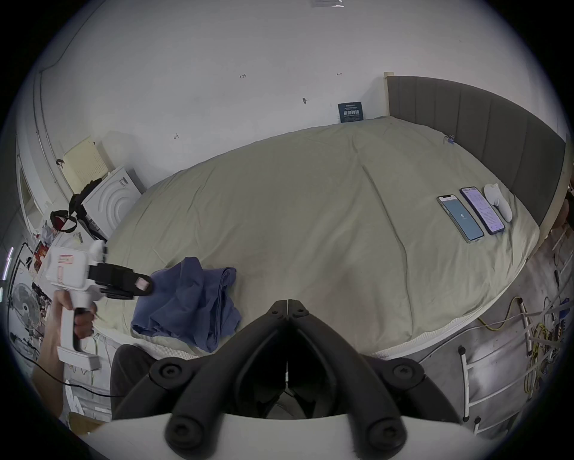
Measured in 3D, the distance from pixel column 143, row 165 to pixel column 407, row 147 is 1.91 m.
The real-world distance between pixel column 436, row 210 and pixel column 401, row 210 is approximately 0.10 m.
Looking at pixel column 401, row 210 and pixel column 407, row 147, the one further back is pixel column 407, row 147.
Comparing pixel column 235, row 269 and pixel column 143, row 165, the more distant object is pixel column 143, row 165.
As for pixel column 436, row 210 and pixel column 274, row 316, the farther away is pixel column 436, row 210.
The depth at pixel column 248, row 210 is 0.45 m.
Pixel column 248, row 210 lies at a distance from pixel column 235, row 269 of about 0.19 m.
